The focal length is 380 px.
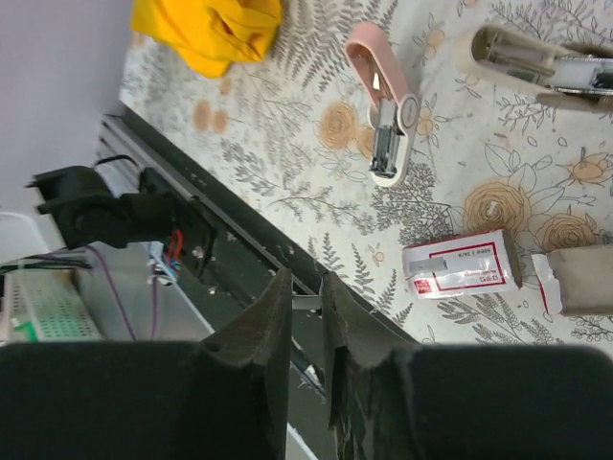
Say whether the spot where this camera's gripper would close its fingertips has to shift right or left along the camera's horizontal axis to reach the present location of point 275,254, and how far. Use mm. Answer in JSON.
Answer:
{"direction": "left", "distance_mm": 35}

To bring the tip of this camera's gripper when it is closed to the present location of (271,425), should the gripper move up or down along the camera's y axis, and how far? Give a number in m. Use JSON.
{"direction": "down", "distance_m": 0.017}

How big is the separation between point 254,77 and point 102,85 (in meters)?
0.411

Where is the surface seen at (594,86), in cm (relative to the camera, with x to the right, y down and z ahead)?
(14.3, -7.4, 18.7)

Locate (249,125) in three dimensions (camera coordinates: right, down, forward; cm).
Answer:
(-6.4, -11.6, 39.8)

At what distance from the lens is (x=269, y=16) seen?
1.086 feet

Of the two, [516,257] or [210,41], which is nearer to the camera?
[516,257]

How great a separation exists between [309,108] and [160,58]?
1.014 ft

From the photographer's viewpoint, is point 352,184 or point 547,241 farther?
point 352,184

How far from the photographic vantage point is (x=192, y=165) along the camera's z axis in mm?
483

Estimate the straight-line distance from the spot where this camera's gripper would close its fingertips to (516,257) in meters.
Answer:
0.151

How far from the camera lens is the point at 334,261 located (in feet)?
1.071

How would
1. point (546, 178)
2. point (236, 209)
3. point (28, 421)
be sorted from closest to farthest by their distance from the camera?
point (28, 421), point (546, 178), point (236, 209)

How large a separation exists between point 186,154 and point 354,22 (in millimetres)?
281

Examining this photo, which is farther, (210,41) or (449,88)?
(210,41)

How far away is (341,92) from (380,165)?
85mm

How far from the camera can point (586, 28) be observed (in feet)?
0.665

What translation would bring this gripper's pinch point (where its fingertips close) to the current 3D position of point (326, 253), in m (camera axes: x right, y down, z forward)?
(0.015, -0.002, 0.184)

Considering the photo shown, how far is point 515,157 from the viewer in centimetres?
22.8

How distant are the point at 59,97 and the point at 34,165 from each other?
127 millimetres

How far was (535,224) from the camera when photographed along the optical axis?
0.730 feet

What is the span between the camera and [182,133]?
1.609 ft

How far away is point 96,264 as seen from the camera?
2.388 feet

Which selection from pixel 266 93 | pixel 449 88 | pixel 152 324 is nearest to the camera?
pixel 449 88

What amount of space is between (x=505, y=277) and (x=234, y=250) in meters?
0.285

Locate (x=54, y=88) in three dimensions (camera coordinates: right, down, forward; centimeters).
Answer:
(-41.8, -23.8, 60.5)

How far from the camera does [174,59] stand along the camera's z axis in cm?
49.7
